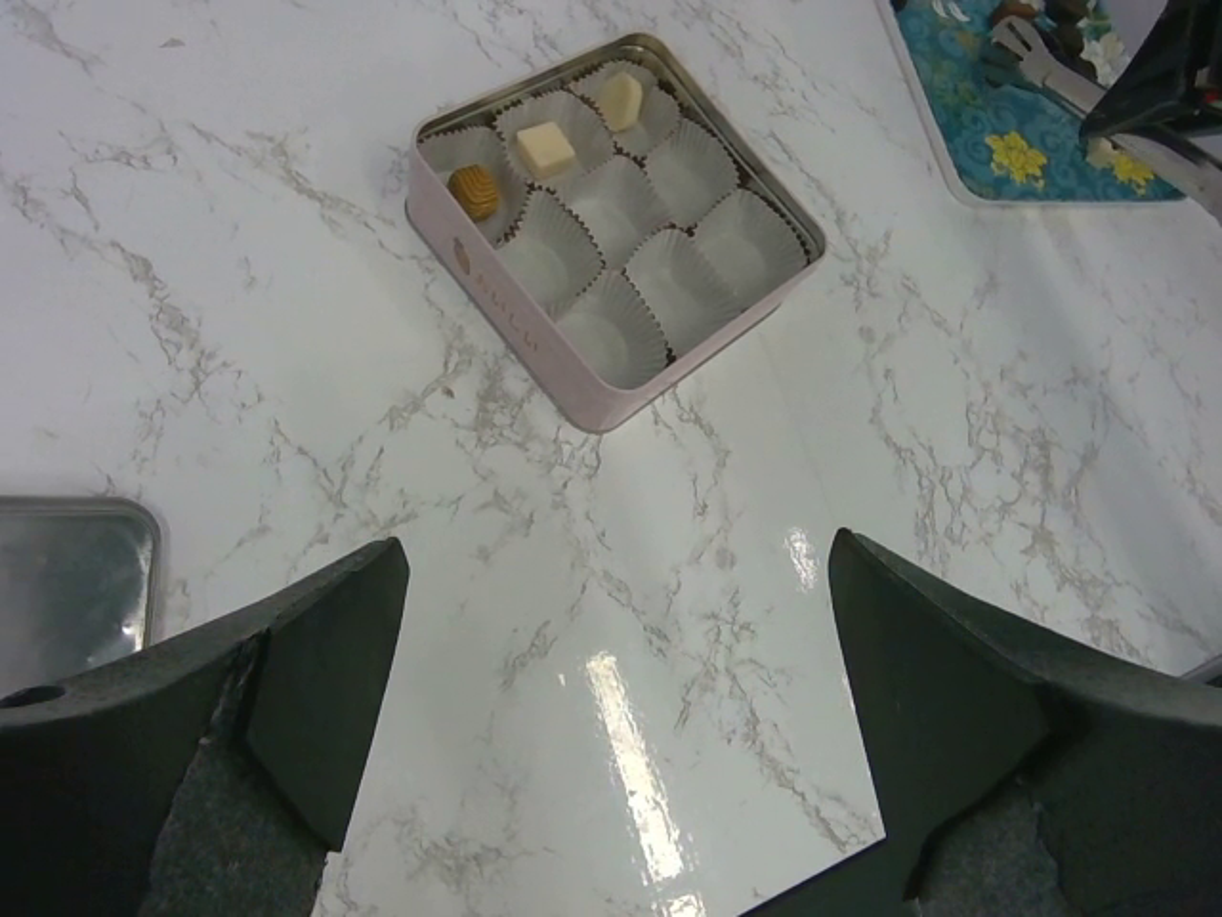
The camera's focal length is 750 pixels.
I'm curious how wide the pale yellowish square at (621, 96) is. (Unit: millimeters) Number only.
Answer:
29
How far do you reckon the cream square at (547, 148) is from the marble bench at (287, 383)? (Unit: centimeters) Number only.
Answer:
20.2
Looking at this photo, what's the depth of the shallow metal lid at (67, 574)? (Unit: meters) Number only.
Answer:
0.318
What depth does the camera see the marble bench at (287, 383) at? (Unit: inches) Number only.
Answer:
14.8
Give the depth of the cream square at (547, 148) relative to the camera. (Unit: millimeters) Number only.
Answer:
440
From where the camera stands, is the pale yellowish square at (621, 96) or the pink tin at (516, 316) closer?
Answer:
pink tin
